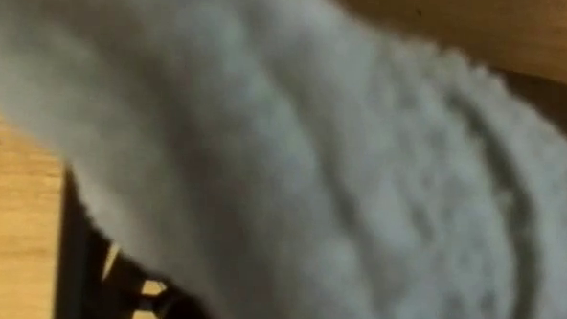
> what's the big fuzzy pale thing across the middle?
it looks like a towel or a similar soft cloth.
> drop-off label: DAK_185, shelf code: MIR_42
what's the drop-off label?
DAK_185
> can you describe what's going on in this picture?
a fuzzy, greyish-white cloth fills most of the view, running diagonally across it and looking pretty blurry. there's light wood at the left edge and more wood in the top right corner. some dark, hard-to-make-out parts show at the lower left.
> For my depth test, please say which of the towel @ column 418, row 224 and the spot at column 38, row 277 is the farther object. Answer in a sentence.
The spot at column 38, row 277 is the more distant one.
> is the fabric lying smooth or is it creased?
it's creased, with long folds running along it.
